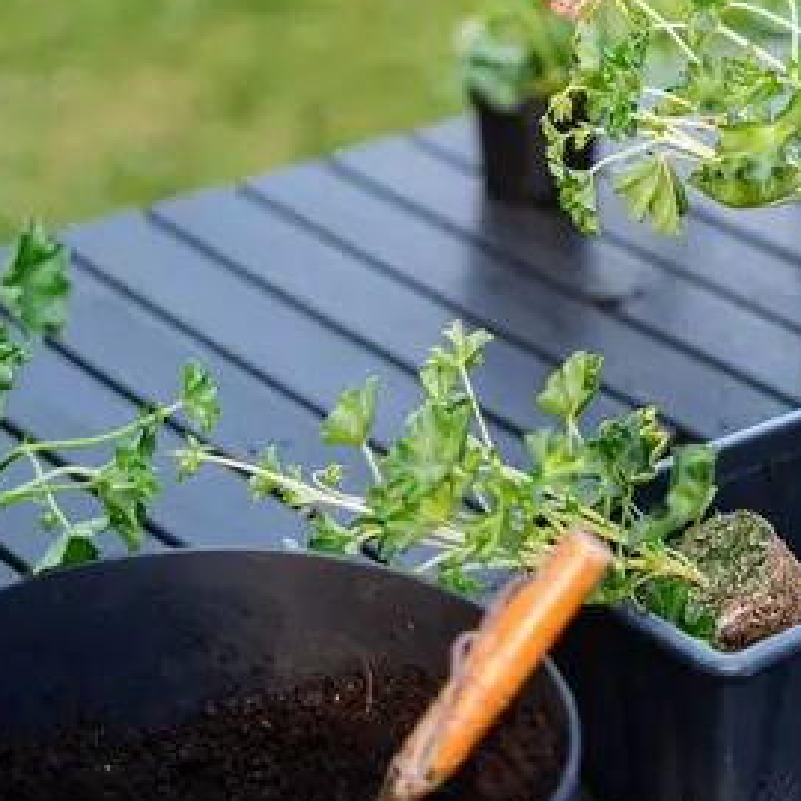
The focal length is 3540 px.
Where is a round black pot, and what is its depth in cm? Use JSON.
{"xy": [522, 153], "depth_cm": 271.0}
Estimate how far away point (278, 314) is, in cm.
253.1
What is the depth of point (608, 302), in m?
2.568
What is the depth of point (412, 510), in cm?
180.6
